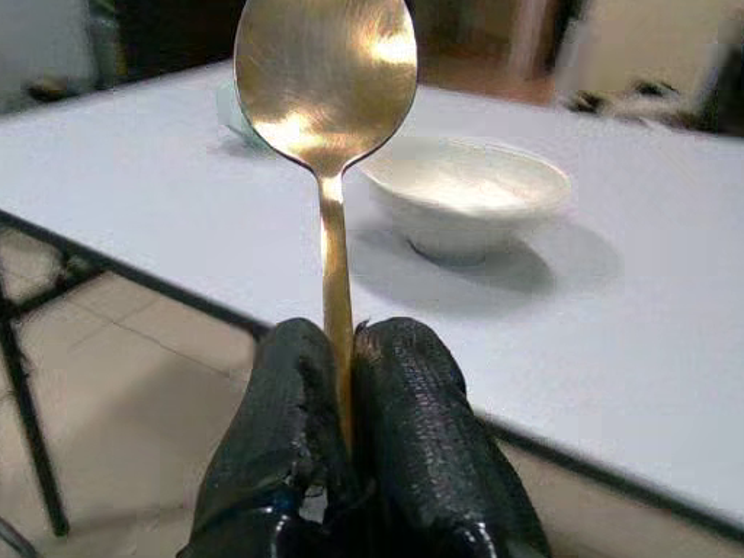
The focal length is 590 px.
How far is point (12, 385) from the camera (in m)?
0.765
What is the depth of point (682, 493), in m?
0.251
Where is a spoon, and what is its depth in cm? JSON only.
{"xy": [326, 38], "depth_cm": 12.6}
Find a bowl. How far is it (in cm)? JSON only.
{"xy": [455, 193], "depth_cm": 45.1}
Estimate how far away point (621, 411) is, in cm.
29.2
